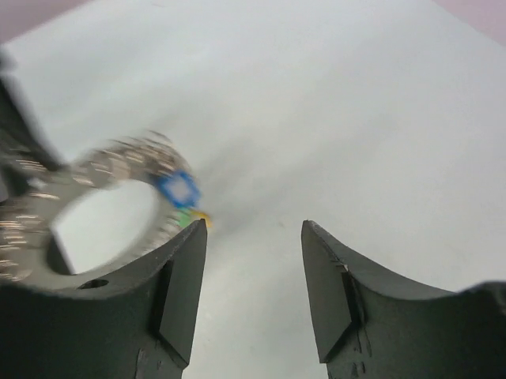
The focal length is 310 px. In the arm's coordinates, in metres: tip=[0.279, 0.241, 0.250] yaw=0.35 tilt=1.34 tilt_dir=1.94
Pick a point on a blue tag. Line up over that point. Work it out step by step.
Blue tag: pixel (178, 187)
Going straight down, the gripper lands at: (269, 293)
Error right in the image ~ -0.065 m
Error up in the image ~ 0.057 m
Image right, in the arm's axes = (cos(yaw), sin(yaw)) = (cos(0.35), sin(0.35)) = (0.939, 0.343)
Image up, in the arm's axes = (-sin(yaw), cos(yaw)) = (-0.343, 0.939)
Move = error right * image right + error up * image up = -0.065 * (0.939, 0.343) + 0.057 * (-0.343, 0.939) = (-0.081, 0.031) m
Target = tip + move = (0.279, 0.241) + (-0.081, 0.031) = (0.198, 0.272) m
Length of the move = sqrt((-0.081)**2 + 0.031**2) = 0.087 m
Already lined up (within 0.02 m)? 0.087 >= 0.02, so no
